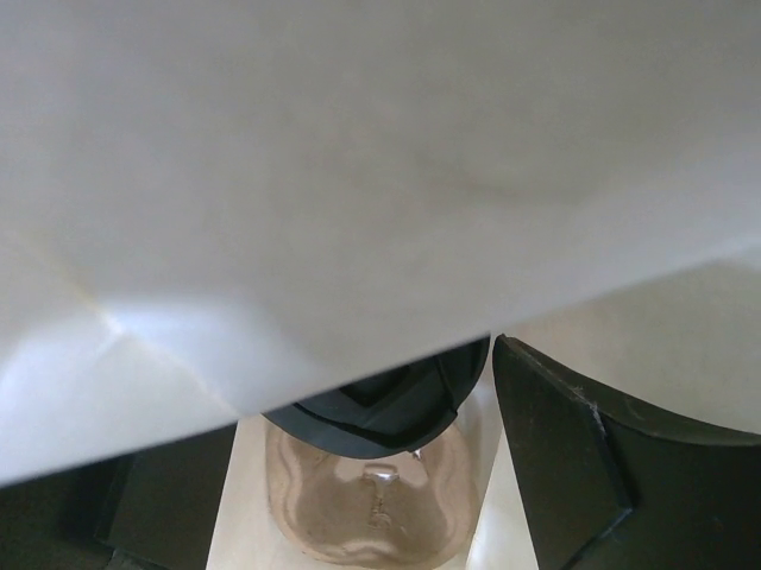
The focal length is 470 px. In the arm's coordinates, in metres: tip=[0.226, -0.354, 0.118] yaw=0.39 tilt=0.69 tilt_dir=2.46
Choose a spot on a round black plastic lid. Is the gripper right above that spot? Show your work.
Round black plastic lid: pixel (391, 407)
Going straight down, the gripper lands at: (442, 274)
Gap right in the picture ≈ 0.003 m
Gap up in the picture ≈ -0.029 m
Picture right, in the arm's axes = (cos(yaw), sin(yaw)) = (cos(0.39), sin(0.39)) = (0.925, 0.380)
Picture up, in the arm's axes = (-sin(yaw), cos(yaw)) = (-0.380, 0.925)
Move = gap right * picture right + gap up * picture up = 0.003 * (0.925, 0.380) + (-0.029) * (-0.380, 0.925) = (0.014, -0.026) m
Target = tip + move = (0.226, -0.354) + (0.014, -0.026) = (0.240, -0.380) m
Length of the move = sqrt(0.014^2 + (-0.026)^2) = 0.030 m
Lined up (within 0.02 m)? 0.030 >= 0.02, so no
